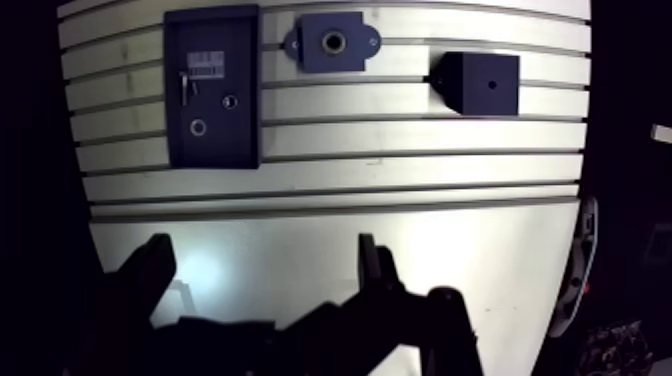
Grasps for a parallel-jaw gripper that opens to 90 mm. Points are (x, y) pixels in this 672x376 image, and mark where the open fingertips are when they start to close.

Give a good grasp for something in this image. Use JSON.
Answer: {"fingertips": [[474, 117], [475, 46]]}

